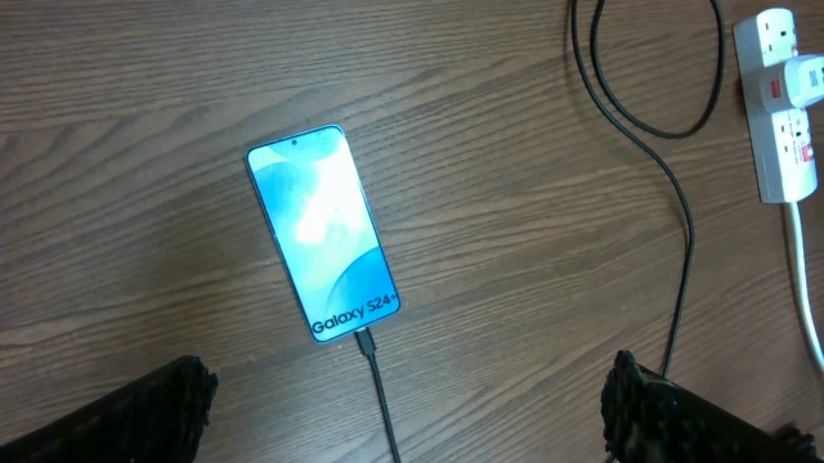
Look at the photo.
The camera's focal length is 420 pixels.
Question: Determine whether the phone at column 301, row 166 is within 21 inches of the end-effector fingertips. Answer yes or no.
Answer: yes

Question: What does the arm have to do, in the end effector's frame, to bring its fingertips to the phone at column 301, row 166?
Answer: 3.3 inches left; 0.8 inches down; 9.1 inches forward

